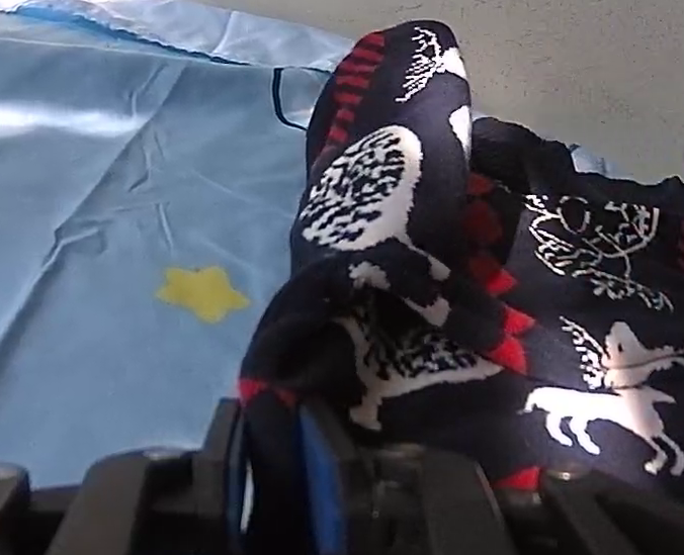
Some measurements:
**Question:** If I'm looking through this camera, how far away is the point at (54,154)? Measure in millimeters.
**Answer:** 268 millimeters

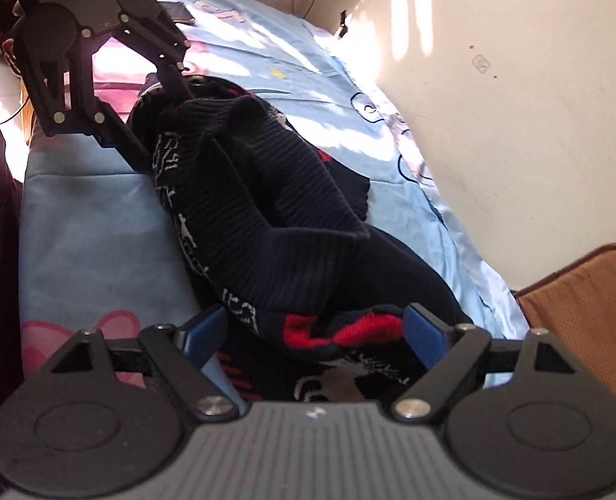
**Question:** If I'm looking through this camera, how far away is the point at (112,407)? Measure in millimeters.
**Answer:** 51 millimeters

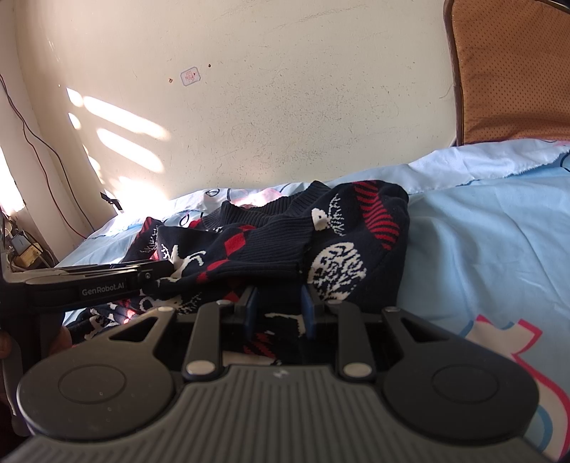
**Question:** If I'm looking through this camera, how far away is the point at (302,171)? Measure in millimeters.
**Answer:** 399 millimeters

